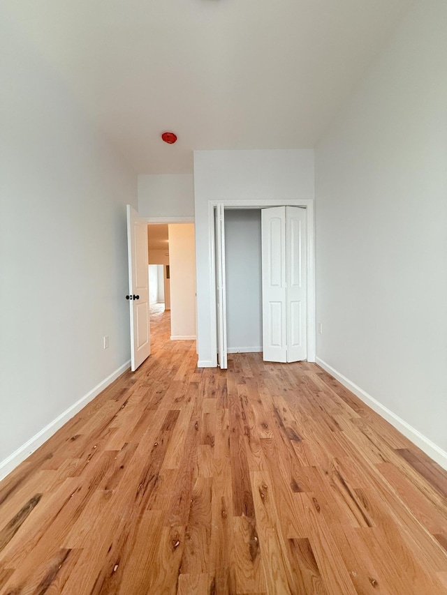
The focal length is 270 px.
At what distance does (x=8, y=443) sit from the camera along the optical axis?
5.05 feet

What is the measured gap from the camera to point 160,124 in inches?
109

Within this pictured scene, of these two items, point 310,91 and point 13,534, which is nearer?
point 13,534

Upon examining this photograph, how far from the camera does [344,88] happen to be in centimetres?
232

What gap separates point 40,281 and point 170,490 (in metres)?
1.52

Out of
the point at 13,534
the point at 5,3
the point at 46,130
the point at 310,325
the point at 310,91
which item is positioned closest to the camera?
the point at 13,534

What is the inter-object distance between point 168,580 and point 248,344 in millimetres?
3296

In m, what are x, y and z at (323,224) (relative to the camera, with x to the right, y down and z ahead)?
(1.17, -0.85, 3.19)

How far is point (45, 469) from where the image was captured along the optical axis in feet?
5.05

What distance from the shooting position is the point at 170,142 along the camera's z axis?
9.94 ft

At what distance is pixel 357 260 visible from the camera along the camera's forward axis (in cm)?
242

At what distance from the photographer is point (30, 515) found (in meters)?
1.22

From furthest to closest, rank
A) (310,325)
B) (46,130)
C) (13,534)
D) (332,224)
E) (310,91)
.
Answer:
(310,325)
(332,224)
(310,91)
(46,130)
(13,534)

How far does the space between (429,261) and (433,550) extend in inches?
53.8

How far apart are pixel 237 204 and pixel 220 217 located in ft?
0.96

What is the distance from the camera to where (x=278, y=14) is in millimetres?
1666

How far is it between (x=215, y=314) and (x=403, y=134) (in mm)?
2467

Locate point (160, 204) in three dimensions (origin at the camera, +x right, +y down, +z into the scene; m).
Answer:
(-0.91, -1.35, 3.94)

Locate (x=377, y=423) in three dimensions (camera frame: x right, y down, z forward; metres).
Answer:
(1.10, 0.90, 1.94)

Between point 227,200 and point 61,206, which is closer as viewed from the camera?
point 61,206

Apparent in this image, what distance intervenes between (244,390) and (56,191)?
2319 mm

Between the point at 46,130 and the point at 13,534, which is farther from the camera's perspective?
the point at 46,130

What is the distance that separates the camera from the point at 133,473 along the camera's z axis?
58.6 inches
